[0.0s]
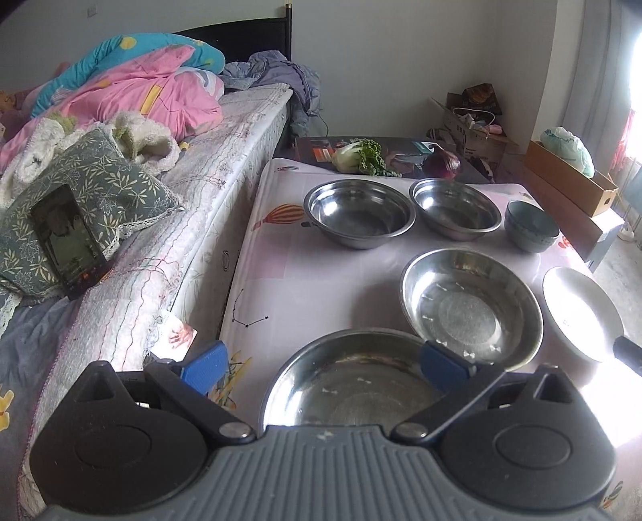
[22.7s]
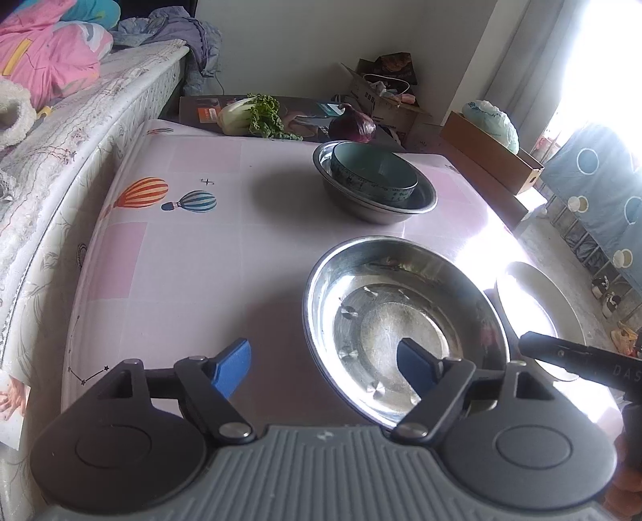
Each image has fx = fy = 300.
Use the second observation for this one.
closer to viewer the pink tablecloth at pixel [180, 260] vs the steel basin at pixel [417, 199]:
pink tablecloth
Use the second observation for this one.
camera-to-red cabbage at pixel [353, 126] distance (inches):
22.4
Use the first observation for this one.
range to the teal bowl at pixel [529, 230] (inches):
16.4
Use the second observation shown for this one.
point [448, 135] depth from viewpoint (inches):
39.4
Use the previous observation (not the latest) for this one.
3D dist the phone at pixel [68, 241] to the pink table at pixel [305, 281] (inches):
14.1
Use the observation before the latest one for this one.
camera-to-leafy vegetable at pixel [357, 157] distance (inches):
26.8
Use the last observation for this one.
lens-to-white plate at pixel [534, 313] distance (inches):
13.6
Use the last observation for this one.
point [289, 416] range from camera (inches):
7.8
